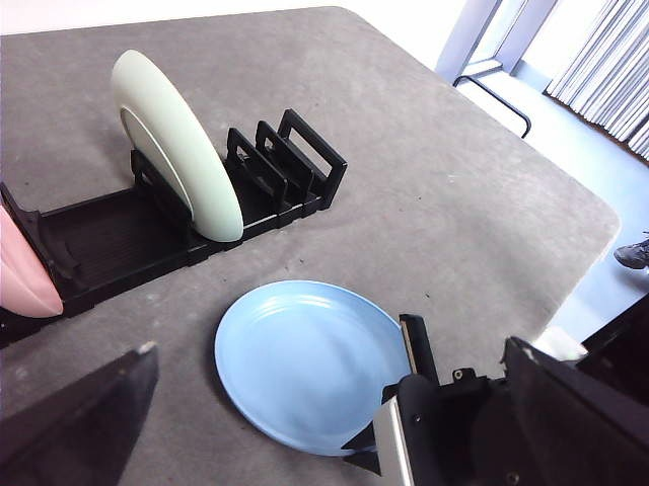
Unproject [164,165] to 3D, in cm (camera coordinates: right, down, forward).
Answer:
(-14.9, -6.9, 41.0)

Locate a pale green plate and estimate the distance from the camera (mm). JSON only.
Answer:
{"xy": [177, 142], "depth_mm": 369}

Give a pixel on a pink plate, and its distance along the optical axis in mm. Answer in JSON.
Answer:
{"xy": [19, 272], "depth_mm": 317}

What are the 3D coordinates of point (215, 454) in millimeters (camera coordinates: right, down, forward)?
(-97, 176, 385)

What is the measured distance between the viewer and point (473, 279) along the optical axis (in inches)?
24.58

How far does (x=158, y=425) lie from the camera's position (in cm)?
38.5

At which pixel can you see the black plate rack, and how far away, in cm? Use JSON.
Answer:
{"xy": [122, 238], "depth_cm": 48.8}

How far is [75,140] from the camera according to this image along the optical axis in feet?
1.851

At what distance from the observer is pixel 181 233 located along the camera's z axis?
0.494m

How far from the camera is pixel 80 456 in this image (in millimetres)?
91

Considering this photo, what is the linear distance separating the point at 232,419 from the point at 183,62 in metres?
0.582

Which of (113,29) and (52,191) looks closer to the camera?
(52,191)

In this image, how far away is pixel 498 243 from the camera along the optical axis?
0.692 metres

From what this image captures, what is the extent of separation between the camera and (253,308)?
46.2 centimetres

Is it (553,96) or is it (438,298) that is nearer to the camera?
(438,298)

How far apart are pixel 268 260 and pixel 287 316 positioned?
0.084 meters

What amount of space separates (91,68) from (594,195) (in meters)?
0.887

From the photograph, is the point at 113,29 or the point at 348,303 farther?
the point at 113,29

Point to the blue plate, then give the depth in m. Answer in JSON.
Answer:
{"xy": [305, 366], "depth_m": 0.454}

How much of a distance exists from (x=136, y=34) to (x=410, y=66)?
54.9cm

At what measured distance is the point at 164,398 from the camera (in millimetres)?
401
